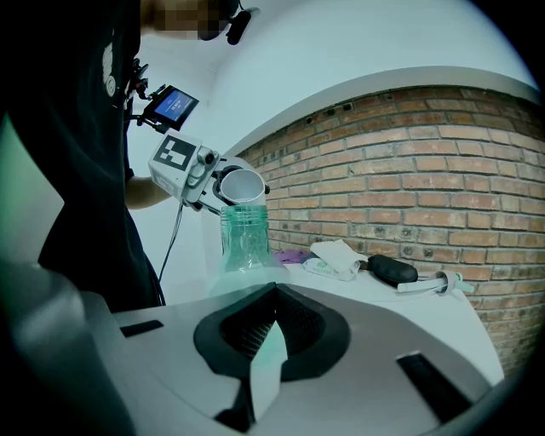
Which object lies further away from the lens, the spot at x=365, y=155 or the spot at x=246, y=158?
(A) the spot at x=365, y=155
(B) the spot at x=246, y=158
B

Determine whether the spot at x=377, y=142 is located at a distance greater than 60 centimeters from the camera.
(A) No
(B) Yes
A

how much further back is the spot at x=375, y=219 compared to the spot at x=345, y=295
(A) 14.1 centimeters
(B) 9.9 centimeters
B

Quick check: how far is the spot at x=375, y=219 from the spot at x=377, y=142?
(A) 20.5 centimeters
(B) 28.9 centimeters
B

